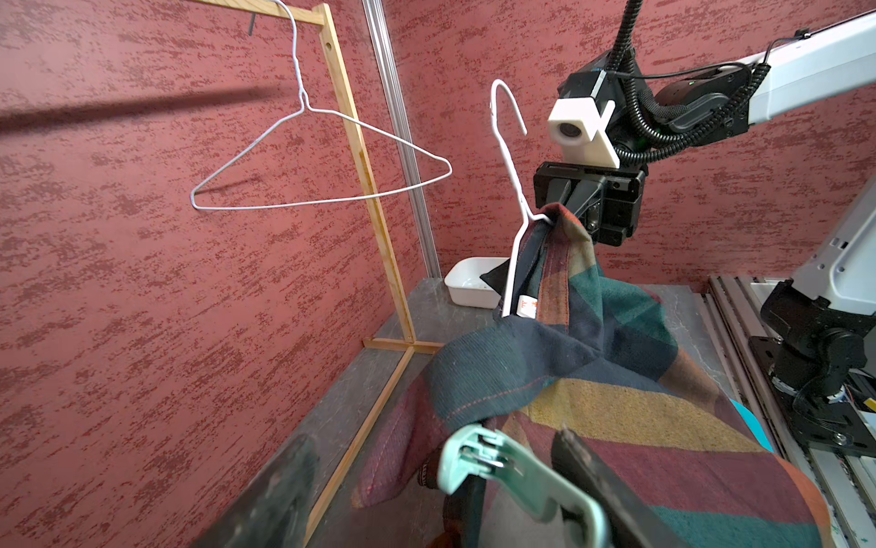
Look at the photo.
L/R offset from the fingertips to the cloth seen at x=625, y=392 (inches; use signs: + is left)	-6
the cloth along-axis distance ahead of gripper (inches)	4
